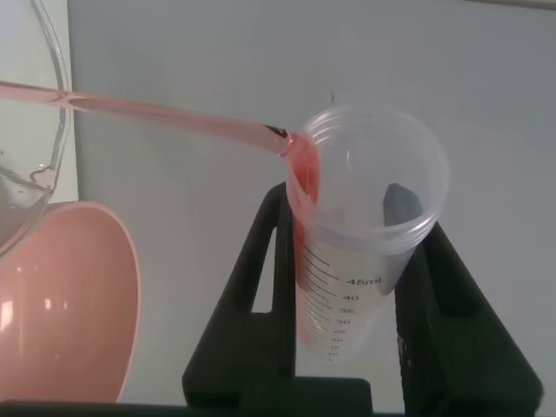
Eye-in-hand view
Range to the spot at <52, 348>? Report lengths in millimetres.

approx. 242 millimetres

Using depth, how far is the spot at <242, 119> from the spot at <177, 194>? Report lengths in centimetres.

approx. 7.9 centimetres

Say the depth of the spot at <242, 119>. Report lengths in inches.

approx. 11.4 inches

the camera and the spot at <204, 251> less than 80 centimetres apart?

yes

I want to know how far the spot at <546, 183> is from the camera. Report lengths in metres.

approx. 0.282 metres

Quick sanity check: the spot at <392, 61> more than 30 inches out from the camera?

no

